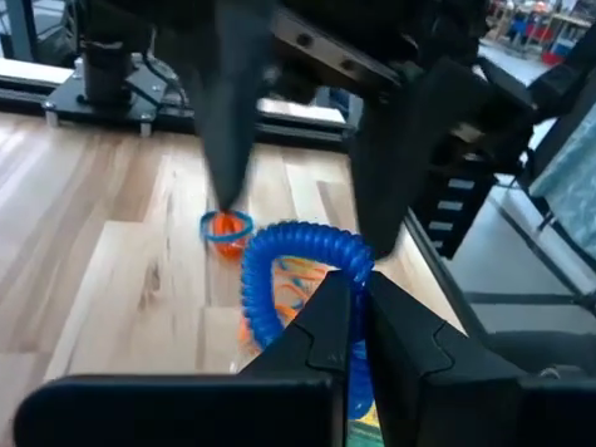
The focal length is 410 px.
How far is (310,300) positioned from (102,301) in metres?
0.267

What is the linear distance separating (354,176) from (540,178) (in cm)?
279.4

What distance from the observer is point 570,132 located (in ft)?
7.655

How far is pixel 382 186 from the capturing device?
0.138 m

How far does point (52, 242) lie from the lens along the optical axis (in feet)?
1.134

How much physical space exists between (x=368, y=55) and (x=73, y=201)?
34.2cm

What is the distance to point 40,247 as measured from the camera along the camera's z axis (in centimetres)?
33.9

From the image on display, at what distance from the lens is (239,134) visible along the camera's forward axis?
112mm

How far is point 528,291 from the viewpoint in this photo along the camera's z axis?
1.868 m

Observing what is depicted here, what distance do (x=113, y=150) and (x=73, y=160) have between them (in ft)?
0.152

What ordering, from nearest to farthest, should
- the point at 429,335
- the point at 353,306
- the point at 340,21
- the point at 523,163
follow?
the point at 429,335
the point at 353,306
the point at 340,21
the point at 523,163

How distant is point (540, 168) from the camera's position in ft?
8.230

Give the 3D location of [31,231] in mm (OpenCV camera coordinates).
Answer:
(-225, 7, 353)

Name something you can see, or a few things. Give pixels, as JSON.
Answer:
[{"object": "blue coiled band", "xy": [285, 236]}]

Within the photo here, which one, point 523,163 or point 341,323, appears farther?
point 523,163

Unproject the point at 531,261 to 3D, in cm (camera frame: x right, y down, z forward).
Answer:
(124.0, 20.3, 208.6)

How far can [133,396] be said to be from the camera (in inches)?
1.38

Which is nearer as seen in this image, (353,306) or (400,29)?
(353,306)
